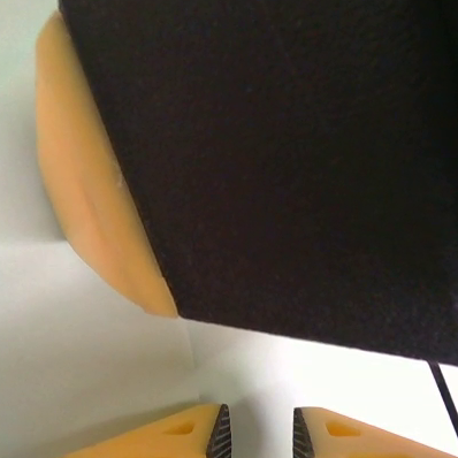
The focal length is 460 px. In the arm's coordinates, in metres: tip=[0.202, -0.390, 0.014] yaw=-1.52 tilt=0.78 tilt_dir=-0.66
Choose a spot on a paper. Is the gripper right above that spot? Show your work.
Paper: pixel (4, 294)
Spot straight below the gripper: (243, 420)
Offset right in the image ≈ -0.048 m
Offset up in the image ≈ 0.026 m
Image right, in the arm's axes = (cos(yaw), sin(yaw)) = (cos(-1.52), sin(-1.52)) = (0.051, -0.999)
Image up, in the arm's axes = (-sin(yaw), cos(yaw)) = (0.999, 0.051)
Move = offset right * image right + offset up * image up = -0.048 * (0.051, -0.999) + 0.026 * (0.999, 0.051) = (0.024, 0.049) m
Target = tip + move = (0.202, -0.390) + (0.024, 0.049) = (0.226, -0.341) m
Length of the move = sqrt(0.024^2 + 0.049^2) = 0.055 m
Lined up (within 0.02 m)? 0.055 >= 0.02, so no
